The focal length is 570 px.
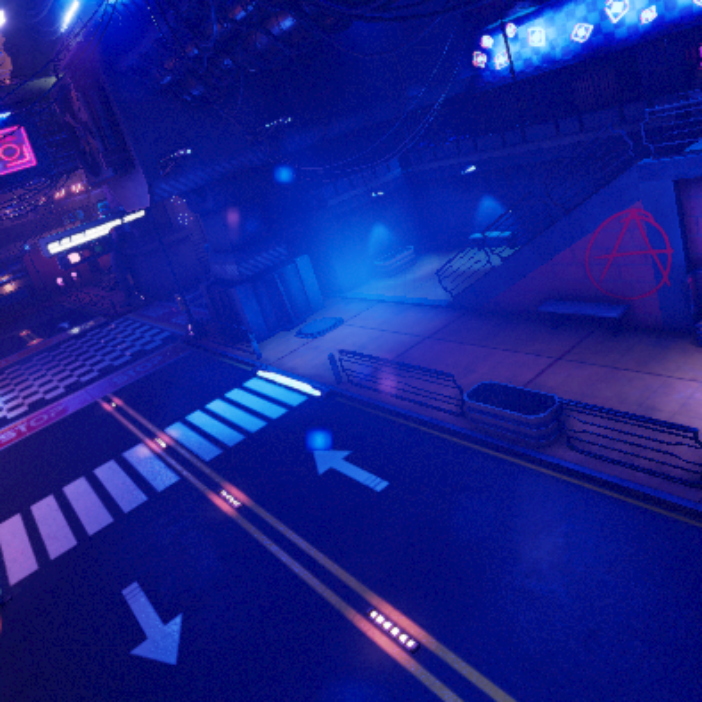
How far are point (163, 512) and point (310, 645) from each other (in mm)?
6678

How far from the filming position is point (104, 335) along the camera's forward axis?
3603 cm

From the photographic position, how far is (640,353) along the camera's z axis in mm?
15650

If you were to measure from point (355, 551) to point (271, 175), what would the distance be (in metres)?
19.4

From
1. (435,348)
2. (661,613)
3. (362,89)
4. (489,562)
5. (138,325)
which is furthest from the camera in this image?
(138,325)

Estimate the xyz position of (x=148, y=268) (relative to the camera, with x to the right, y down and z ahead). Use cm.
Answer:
(-1506, -622, 4054)

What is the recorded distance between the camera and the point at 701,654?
8742 millimetres

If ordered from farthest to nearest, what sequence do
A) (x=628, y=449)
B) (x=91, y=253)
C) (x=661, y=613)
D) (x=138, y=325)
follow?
(x=138, y=325) > (x=91, y=253) > (x=628, y=449) > (x=661, y=613)

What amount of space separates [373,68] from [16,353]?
31085 mm

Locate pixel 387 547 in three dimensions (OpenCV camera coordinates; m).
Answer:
(0.66, 3.87, 12.09)

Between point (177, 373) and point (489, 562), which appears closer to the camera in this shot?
point (489, 562)

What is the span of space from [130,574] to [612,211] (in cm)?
1523

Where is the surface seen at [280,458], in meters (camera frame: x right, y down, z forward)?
(-2.05, 2.93, 16.28)

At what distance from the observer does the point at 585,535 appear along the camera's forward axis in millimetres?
11081

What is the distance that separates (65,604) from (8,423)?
16.0 meters

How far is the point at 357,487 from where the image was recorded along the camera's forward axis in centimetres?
1415

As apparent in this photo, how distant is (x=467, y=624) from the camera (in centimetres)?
1007

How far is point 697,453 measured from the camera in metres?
11.9

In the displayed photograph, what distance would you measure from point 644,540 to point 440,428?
5477 mm

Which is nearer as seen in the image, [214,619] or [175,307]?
[214,619]

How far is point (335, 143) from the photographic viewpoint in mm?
26514

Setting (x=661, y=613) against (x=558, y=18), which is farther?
(x=558, y=18)

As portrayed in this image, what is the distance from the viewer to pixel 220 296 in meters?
25.6
